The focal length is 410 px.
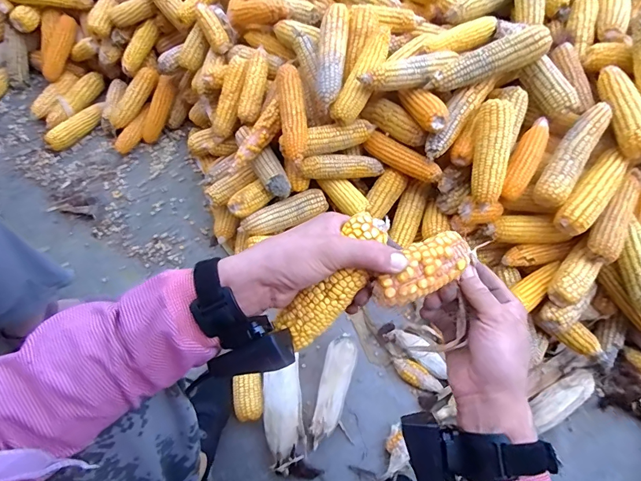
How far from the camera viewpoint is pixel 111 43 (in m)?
1.009

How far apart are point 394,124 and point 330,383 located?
49.4 cm

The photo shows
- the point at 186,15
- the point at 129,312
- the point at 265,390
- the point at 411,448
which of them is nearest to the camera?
the point at 129,312

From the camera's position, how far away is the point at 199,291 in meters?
0.310

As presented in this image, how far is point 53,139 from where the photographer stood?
99.8cm

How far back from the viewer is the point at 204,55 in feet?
2.912

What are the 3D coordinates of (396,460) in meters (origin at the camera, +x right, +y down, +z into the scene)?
(0.134, 0.392, 0.727)

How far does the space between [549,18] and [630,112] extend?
27.5 centimetres

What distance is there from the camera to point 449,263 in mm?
330

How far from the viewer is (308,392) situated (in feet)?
2.590

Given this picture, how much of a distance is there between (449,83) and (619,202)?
343 millimetres

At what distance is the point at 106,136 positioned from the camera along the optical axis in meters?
1.031

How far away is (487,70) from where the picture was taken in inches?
26.98

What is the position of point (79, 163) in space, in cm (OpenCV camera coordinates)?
(-60.2, -19.2, 99.1)

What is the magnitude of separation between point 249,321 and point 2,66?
1.247 metres

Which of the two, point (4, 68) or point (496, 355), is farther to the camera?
point (4, 68)

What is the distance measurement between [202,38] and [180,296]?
76.1 centimetres

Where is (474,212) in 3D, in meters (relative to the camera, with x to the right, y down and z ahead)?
(0.263, -0.048, 0.704)

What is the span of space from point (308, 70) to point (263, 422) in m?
0.646

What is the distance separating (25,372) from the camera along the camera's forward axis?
0.292 meters

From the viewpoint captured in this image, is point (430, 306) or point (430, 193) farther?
point (430, 193)

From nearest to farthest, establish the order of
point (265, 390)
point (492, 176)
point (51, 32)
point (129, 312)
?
1. point (129, 312)
2. point (492, 176)
3. point (265, 390)
4. point (51, 32)

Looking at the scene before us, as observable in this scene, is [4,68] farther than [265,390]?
Yes
